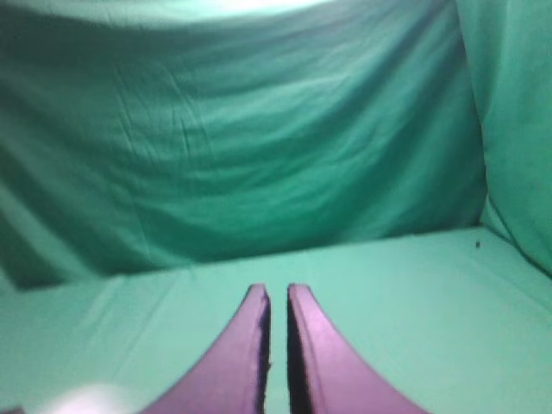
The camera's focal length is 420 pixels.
Measured from the camera, the spot at pixel 239,66 is 0.687 m away.
Measured from the camera, the spot at pixel 64,379 is 0.515 m away.
Measured from the camera, the spot at pixel 317,225 is 0.759 m away.
Measured from the camera, the spot at pixel 444,103 is 0.687 m away.
Measured from the camera, the spot at pixel 170,280 is 0.731 m away.
Measured from the camera, the spot at pixel 381,160 is 0.719 m away.
From the viewpoint of this photo, the spot at pixel 382,114 is 0.699 m away.
